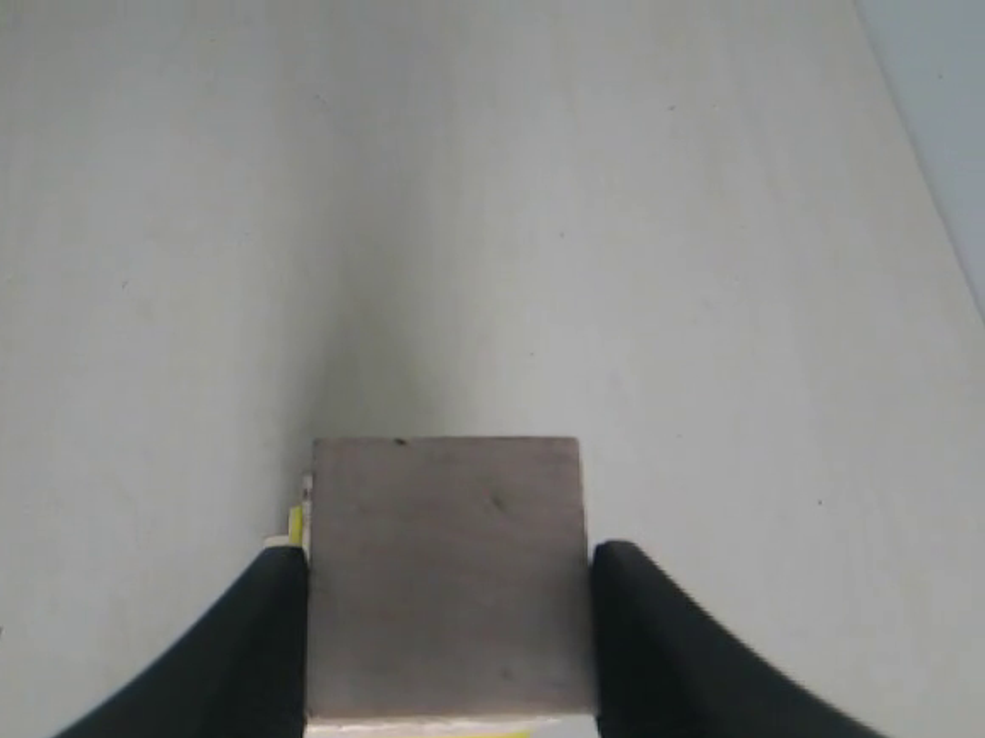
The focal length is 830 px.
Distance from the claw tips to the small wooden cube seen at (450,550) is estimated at 11 mm.
